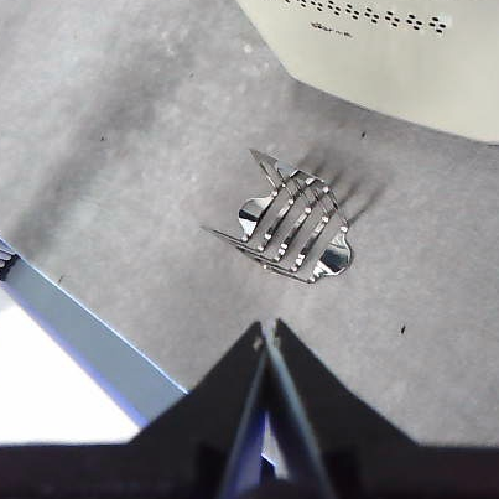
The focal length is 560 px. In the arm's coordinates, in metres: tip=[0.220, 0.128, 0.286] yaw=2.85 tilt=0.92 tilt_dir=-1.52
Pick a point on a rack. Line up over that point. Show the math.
Rack: pixel (287, 218)
Spot straight below the gripper: (444, 463)
Error right in the picture ≈ -0.100 m
Error up in the picture ≈ 0.189 m
Picture right, in the arm's axes = (cos(yaw), sin(yaw)) = (cos(2.85), sin(2.85)) = (-0.958, 0.287)
Picture up, in the arm's axes = (-sin(yaw), cos(yaw)) = (-0.287, -0.958)
Move = error right · picture right + error up · picture up = -0.100 · (-0.958, 0.287) + 0.189 · (-0.287, -0.958) = (0.042, -0.210) m
New position = tip + move = (0.220, 0.128) + (0.042, -0.210) = (0.262, -0.082) m
Distance to move = √(0.042² + (-0.210)²) = 0.214 m
Lined up before moving (within 0.02 m)? 0.214 ≥ 0.02, so no
